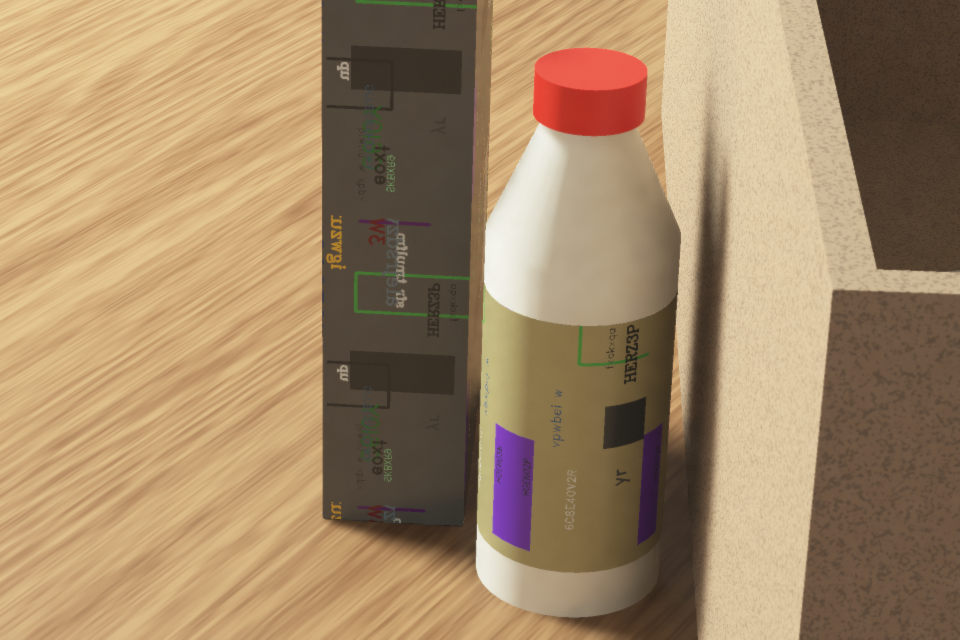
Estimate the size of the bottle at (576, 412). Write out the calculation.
Physical size ≈ 16.1 cm
Endpoints: (569, 616), (589, 48)
Size in pixels = √((589 − 569)² + (616 − 48)²) = 568 px
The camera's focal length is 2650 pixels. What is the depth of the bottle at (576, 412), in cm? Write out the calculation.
Depth = focal length × physical size ÷ size in pixels = 2650 × 16.1 ÷ 568 = 75.1 cm
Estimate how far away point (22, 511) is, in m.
0.791
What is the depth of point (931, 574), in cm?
46.8
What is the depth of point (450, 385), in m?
0.767
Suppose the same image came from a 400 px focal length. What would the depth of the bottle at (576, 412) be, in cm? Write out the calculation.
Depth = focal length × physical size ÷ size in pixels = 400 × 16.1 ÷ 568 = 11.3 cm
